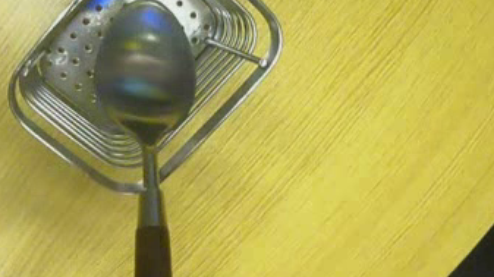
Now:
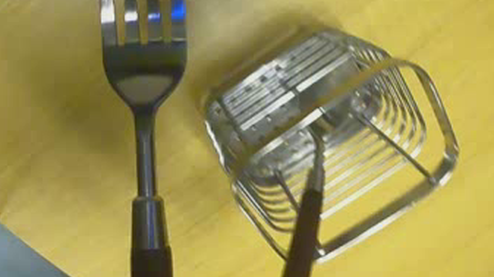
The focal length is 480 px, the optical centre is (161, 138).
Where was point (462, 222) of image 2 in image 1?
[396, 150]
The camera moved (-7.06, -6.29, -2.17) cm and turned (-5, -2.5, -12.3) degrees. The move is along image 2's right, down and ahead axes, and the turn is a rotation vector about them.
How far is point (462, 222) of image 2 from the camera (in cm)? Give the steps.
In image 1: (396, 150)
Lens distortion: too large to triangulate
Estimated depth ≈ 36.1 cm
